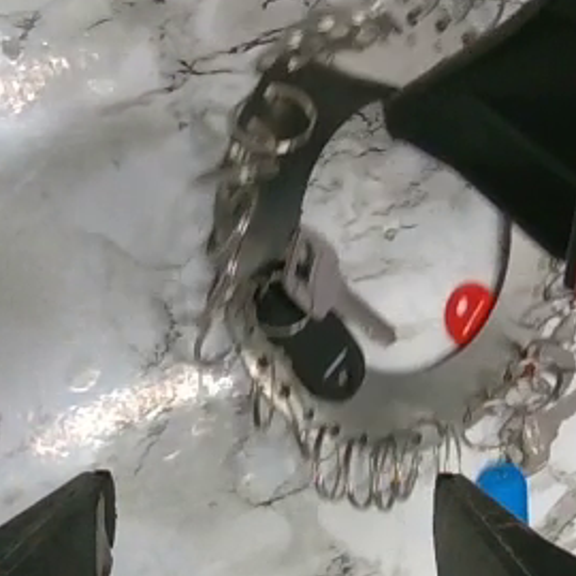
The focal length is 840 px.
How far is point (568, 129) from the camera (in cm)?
19.6
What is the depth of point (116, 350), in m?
0.22
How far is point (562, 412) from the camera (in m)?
0.32
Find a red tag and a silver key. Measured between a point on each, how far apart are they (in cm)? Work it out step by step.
Red tag: pixel (468, 304), depth: about 28.7 cm
Silver key: pixel (312, 272), depth: about 24.9 cm
Offset in the image plane: about 5.4 cm
Depth offset = 28.7 - 24.9 = 3.8 cm
Distance = sqrt(offset in the image plane^2 + depth offset^2) = sqrt(5.4^2 + 3.8^2) = 6.6 cm
